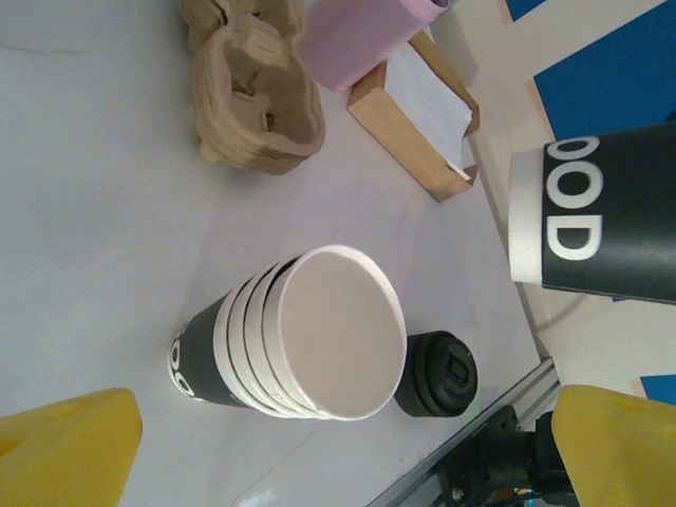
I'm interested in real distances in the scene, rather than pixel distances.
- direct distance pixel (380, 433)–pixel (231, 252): 23 centimetres.
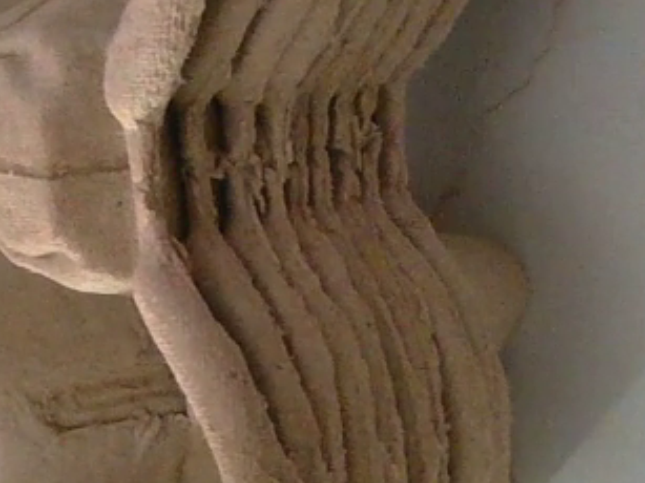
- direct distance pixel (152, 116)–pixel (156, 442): 10 centimetres.
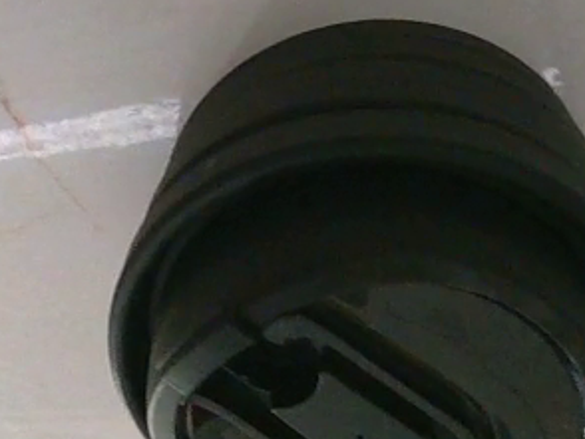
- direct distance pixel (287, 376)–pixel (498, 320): 3 centimetres.
